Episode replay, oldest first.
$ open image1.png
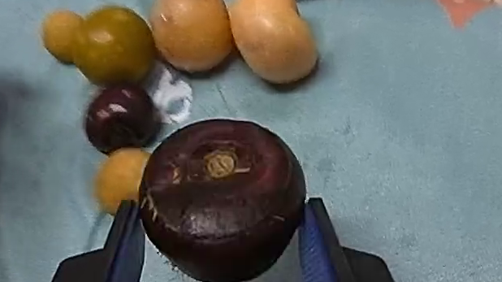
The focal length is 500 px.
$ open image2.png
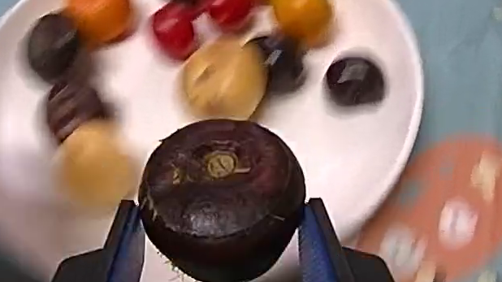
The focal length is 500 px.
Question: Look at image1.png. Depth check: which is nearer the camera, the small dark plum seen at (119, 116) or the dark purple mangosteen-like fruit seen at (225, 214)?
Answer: dark purple mangosteen-like fruit

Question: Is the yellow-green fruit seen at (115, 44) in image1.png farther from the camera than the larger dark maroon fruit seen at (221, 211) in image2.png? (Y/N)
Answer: Y

